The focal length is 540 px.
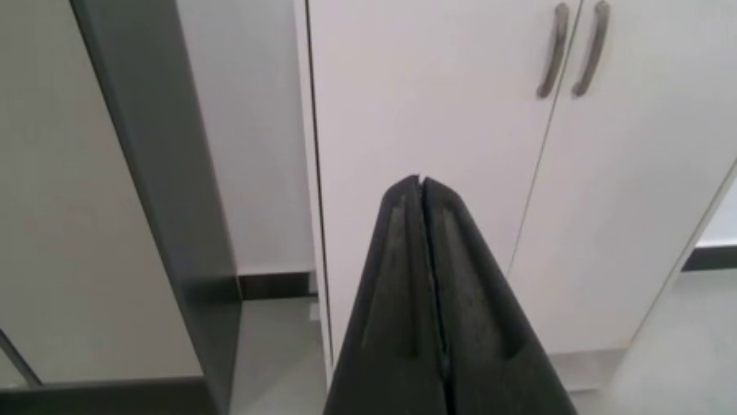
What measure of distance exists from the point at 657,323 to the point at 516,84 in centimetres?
83.8

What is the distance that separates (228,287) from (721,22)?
0.913 m

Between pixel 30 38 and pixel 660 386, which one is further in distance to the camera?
pixel 660 386

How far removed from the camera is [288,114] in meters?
0.944

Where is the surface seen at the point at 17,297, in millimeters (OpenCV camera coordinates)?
(-486, 125, 746)

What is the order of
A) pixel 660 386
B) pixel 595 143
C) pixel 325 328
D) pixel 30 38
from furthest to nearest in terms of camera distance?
pixel 660 386
pixel 325 328
pixel 595 143
pixel 30 38

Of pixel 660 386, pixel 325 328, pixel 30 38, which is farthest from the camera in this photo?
pixel 660 386

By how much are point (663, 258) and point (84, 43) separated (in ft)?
2.665

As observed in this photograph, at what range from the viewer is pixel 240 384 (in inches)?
42.35

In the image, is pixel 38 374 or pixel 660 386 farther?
pixel 660 386

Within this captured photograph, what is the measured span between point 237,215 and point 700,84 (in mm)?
813

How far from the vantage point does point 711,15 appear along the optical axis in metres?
0.557

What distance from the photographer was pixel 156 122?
68.6 cm

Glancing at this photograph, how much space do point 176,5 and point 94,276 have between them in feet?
1.301

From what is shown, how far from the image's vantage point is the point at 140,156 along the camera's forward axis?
62.3 cm

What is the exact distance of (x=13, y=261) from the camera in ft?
2.297

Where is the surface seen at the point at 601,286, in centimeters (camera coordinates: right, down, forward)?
(36.9, 12.6, 84.9)

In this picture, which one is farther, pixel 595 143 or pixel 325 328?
pixel 325 328

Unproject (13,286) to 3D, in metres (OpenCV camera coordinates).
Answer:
(-0.480, 0.107, 0.731)

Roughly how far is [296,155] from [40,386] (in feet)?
1.889

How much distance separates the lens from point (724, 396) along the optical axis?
1.061m

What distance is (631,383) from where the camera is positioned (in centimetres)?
108.1

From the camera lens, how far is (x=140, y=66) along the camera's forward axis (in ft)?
2.078
